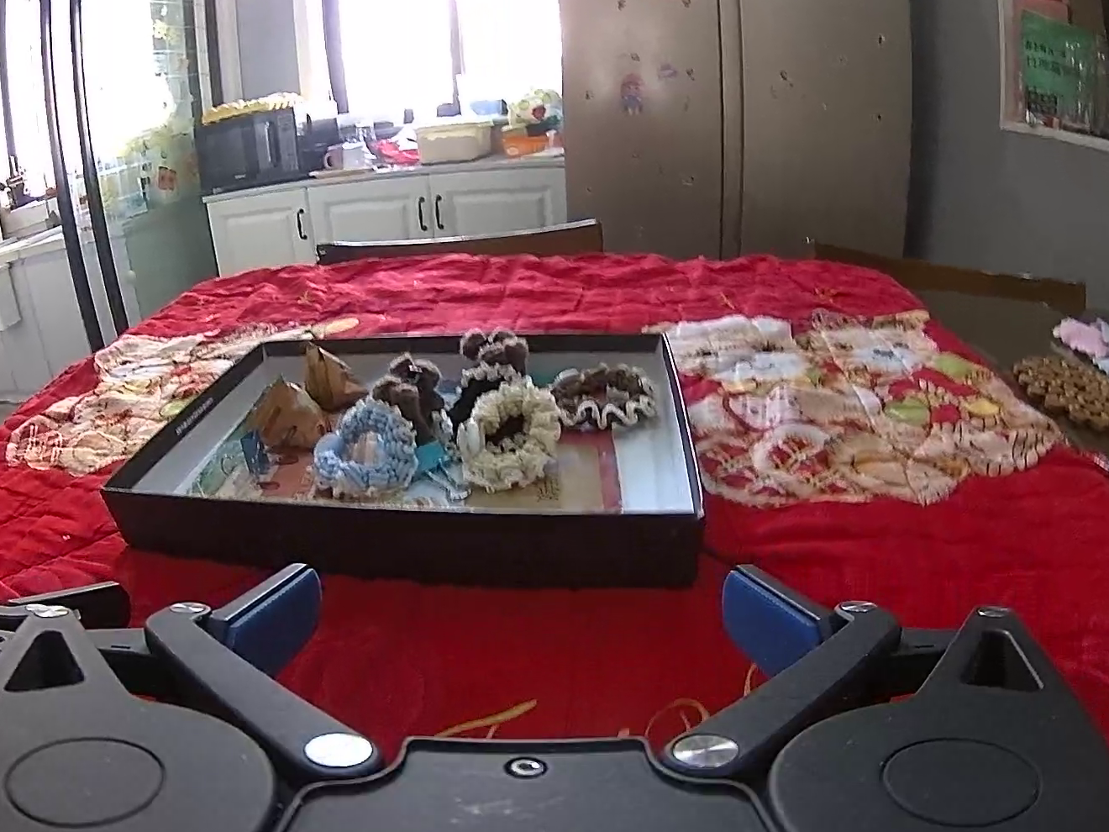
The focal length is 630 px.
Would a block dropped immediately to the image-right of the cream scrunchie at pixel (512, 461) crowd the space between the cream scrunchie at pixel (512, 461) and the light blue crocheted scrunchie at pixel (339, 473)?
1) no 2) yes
1) no
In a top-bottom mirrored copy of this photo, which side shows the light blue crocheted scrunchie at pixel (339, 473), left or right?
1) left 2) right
1) left
